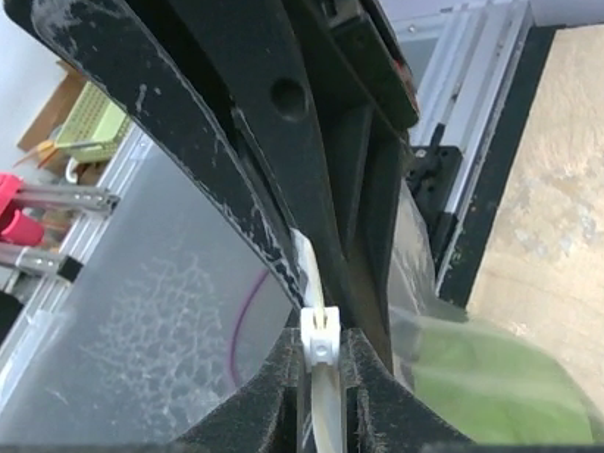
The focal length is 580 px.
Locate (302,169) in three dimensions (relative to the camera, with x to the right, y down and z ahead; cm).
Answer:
(0.0, -1.4, 14.3)

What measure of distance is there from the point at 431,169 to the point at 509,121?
8.5 cm

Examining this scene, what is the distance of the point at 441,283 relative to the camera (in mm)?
485

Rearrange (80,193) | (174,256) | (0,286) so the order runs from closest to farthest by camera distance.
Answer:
(174,256)
(80,193)
(0,286)

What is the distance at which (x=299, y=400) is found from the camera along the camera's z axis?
3.84 inches

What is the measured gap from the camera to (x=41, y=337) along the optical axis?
75.6cm

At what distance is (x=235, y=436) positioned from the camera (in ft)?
0.256

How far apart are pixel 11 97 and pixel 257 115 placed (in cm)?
277.2

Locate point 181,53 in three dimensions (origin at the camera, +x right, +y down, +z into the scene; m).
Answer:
(-0.028, -0.039, 0.137)

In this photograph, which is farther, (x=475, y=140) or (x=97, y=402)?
(x=97, y=402)

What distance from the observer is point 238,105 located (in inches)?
5.45

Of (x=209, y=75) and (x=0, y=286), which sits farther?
(x=0, y=286)

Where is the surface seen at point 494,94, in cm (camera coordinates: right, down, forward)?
(18.7, -12.7, 56.3)

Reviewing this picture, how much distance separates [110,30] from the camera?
0.427 ft

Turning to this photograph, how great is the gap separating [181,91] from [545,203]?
40.3 centimetres

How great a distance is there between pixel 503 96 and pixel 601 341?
271mm

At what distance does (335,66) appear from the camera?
0.522 feet

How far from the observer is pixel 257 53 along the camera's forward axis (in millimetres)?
131

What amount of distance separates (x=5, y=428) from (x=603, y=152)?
2.361ft

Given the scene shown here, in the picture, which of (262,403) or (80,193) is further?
(80,193)

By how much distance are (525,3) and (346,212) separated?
21.45 inches

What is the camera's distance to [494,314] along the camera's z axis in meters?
0.441

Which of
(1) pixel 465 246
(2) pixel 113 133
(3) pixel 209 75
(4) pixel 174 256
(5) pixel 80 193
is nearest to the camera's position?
(3) pixel 209 75
